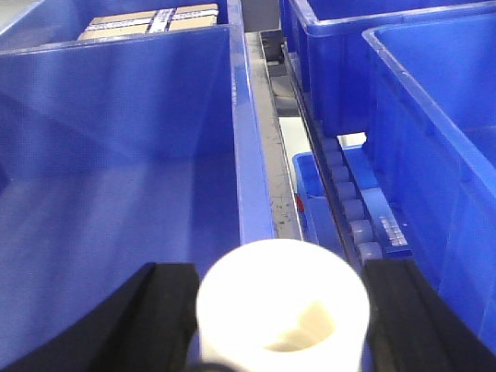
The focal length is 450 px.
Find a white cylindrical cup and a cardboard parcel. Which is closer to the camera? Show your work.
White cylindrical cup: at (282, 319), depth ≈ 9.5 cm
Cardboard parcel: at (154, 21), depth ≈ 88.4 cm
Compare the depths: 9.5 < 88.4
Closer: white cylindrical cup
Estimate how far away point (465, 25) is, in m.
0.555
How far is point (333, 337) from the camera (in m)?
0.085
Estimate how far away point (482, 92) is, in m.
0.610
